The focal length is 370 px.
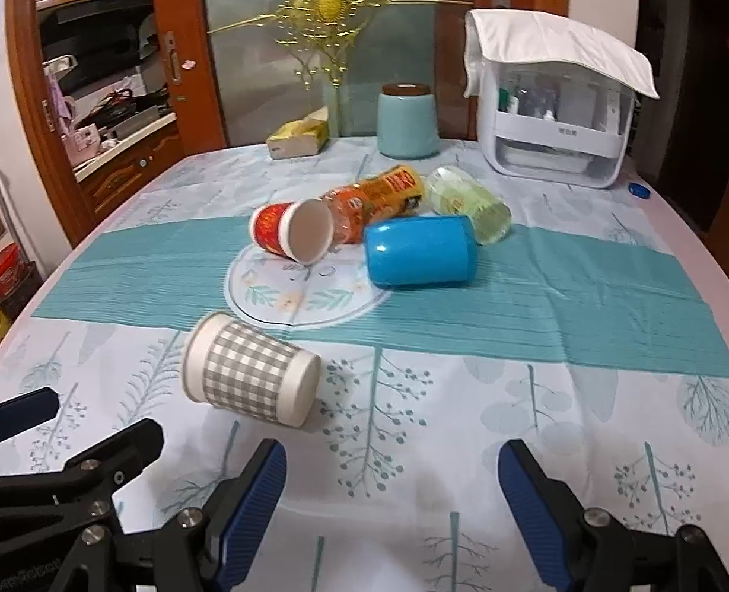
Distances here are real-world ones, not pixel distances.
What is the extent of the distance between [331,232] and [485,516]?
1.065ft

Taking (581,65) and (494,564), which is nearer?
(494,564)

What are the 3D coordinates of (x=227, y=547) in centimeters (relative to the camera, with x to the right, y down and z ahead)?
(-3.3, 5.6, 6.4)

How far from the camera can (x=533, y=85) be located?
0.458m

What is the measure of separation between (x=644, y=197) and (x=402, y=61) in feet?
1.866

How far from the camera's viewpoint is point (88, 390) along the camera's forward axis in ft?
0.937

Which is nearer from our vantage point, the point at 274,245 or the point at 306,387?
the point at 306,387

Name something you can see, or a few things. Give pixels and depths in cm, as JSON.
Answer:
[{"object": "red paper cup", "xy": [291, 230], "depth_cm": 35.7}, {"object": "blue plastic cup", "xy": [420, 251], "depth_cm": 32.2}]

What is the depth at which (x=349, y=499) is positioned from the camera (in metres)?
0.204

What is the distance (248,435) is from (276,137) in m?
0.600

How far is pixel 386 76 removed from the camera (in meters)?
0.705

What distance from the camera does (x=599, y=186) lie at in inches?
20.87

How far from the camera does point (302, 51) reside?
687 mm

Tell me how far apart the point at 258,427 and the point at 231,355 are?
63 millimetres

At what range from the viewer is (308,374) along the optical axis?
23.0 centimetres

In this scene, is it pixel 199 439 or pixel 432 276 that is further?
pixel 432 276

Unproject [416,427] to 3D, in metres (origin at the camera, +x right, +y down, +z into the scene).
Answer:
(0.036, 0.092, 0.240)

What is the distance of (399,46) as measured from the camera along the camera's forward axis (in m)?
0.655
